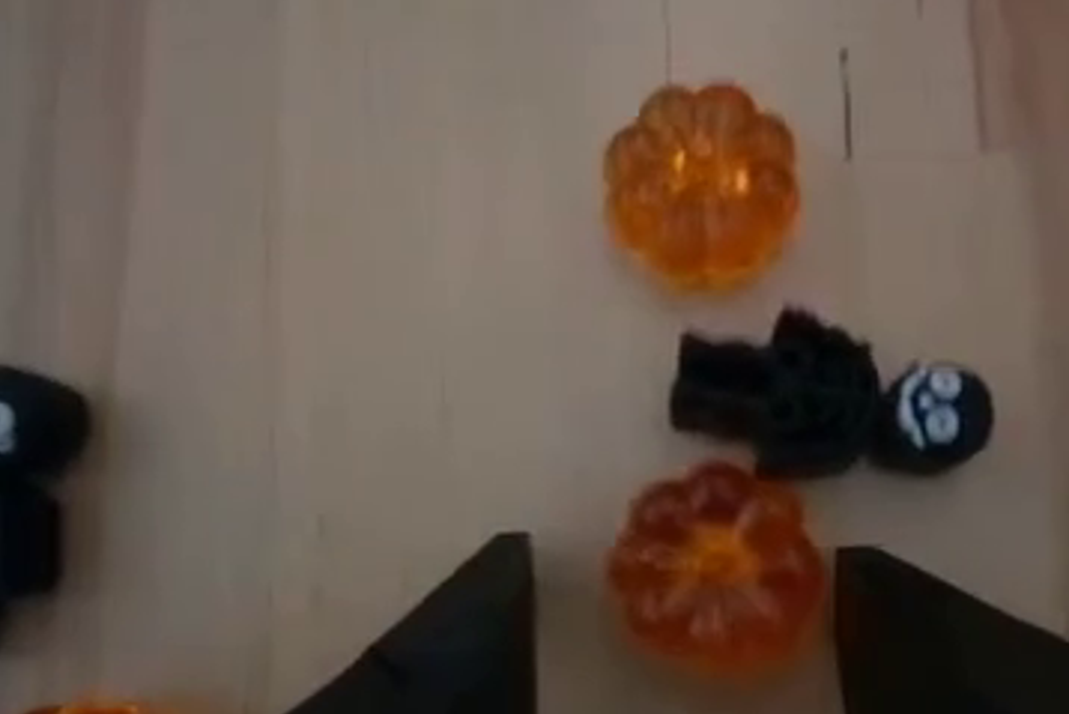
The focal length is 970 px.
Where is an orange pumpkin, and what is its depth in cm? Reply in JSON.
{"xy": [718, 572], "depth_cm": 10.8}
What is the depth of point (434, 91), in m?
0.124
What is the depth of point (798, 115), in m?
0.122
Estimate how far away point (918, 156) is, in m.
0.120
